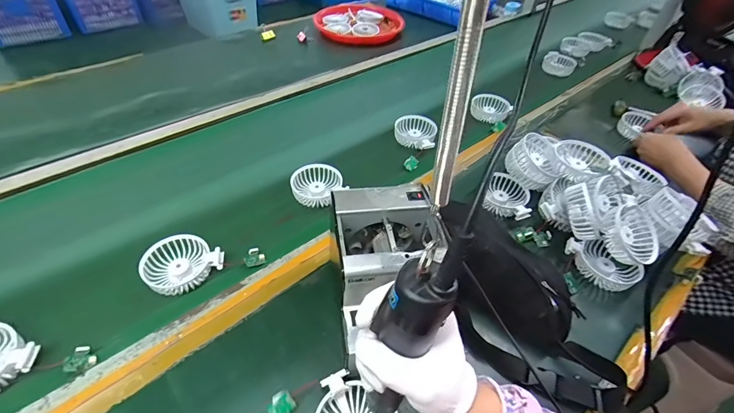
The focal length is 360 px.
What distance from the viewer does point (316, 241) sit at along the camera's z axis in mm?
570

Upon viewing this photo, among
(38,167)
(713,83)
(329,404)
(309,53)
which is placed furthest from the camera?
(309,53)

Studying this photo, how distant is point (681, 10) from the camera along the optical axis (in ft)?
2.523

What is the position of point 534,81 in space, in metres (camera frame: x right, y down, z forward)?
(0.447, -0.334, 0.973)

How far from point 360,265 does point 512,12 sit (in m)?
1.089

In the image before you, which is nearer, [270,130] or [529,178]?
[529,178]

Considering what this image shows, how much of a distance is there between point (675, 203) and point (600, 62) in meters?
0.579

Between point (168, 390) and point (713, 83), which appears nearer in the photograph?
point (168, 390)

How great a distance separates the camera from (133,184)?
0.709m

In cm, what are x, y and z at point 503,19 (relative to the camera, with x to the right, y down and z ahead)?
(43.2, -59.2, 115.3)

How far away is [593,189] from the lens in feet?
1.782

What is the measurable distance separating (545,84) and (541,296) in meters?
0.717

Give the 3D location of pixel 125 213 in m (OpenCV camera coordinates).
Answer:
(-0.468, 0.013, 0.708)

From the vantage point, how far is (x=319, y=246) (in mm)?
562

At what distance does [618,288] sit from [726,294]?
0.329m

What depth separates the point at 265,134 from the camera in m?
0.768

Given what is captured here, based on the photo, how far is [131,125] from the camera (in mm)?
767

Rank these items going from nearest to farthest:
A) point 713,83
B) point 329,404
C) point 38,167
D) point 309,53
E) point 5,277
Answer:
point 329,404 < point 5,277 < point 38,167 < point 713,83 < point 309,53

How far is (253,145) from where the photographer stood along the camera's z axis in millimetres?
772

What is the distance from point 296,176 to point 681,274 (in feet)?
2.078

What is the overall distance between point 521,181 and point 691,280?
287mm

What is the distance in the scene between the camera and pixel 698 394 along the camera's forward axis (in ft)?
2.680

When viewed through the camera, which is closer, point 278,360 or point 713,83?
point 278,360
